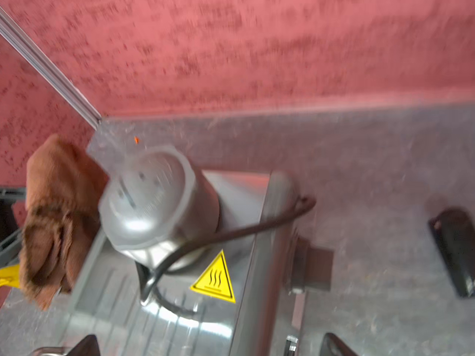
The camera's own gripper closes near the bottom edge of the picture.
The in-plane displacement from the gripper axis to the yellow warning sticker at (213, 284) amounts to 0.5 cm to the right and 2.7 cm down.
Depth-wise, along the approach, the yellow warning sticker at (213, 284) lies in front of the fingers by 6.4 cm.
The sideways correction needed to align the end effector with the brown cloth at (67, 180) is 11.3 cm to the left.
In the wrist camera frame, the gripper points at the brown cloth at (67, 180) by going up.
